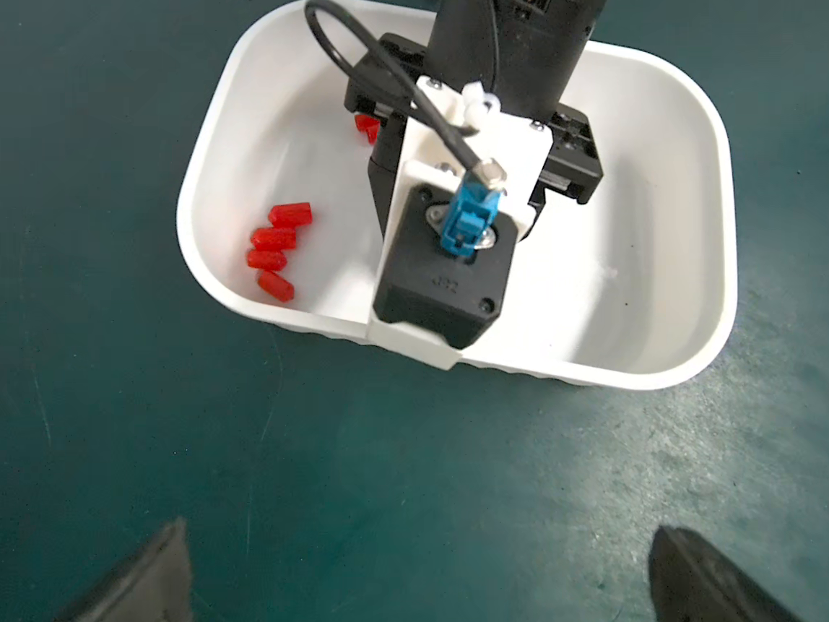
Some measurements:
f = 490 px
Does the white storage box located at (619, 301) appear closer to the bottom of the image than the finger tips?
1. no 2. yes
1.
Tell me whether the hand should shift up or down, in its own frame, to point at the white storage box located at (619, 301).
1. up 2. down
2.
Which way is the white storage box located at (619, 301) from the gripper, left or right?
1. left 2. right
2.
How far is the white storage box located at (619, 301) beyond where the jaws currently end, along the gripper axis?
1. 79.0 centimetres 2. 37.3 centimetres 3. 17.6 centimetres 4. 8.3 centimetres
3.
